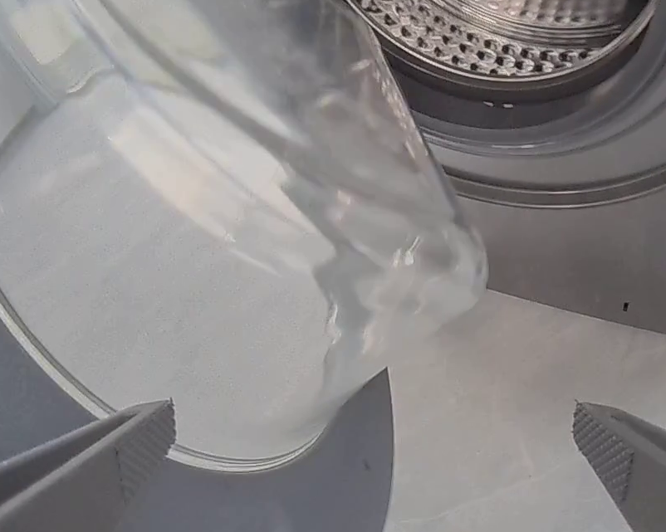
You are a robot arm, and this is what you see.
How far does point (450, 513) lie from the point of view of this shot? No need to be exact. The depth is 19 in.
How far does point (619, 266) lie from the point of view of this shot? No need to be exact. The depth is 15 in.
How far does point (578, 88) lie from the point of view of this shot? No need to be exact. The depth is 11 in.
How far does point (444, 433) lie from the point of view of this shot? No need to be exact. The depth is 21 in.
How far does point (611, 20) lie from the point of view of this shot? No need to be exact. The depth is 16 in.
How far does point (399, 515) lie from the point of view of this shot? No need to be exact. The depth is 20 in.
